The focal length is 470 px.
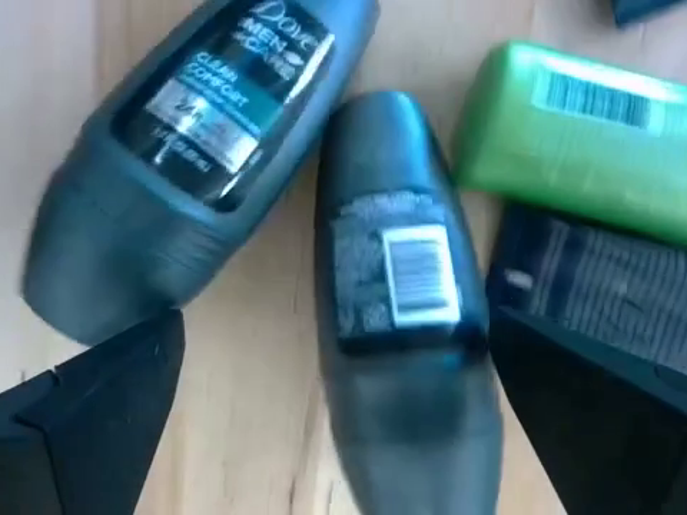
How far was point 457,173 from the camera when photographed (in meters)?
0.118

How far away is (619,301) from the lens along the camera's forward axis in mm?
131

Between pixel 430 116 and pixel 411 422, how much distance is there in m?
0.084

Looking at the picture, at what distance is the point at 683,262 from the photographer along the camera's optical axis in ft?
0.415

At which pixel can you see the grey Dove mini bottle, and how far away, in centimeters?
(400, 272), 9.7 centimeters

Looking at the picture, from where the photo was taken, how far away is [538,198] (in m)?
0.117

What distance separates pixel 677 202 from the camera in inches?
4.54

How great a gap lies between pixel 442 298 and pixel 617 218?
0.055 meters

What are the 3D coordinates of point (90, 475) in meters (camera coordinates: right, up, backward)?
(-0.037, -0.032, -0.065)

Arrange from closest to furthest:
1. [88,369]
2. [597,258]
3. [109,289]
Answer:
[88,369], [109,289], [597,258]

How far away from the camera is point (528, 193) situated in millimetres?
116

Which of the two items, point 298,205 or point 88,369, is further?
point 298,205

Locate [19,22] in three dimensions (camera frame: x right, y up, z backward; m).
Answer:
(-0.091, 0.066, -0.122)

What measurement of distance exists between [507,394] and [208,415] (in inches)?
3.56

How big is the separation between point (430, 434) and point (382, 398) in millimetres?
12

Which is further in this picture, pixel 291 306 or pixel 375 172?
pixel 291 306

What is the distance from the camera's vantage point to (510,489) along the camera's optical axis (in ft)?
0.508

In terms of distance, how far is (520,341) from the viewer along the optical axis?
0.098m
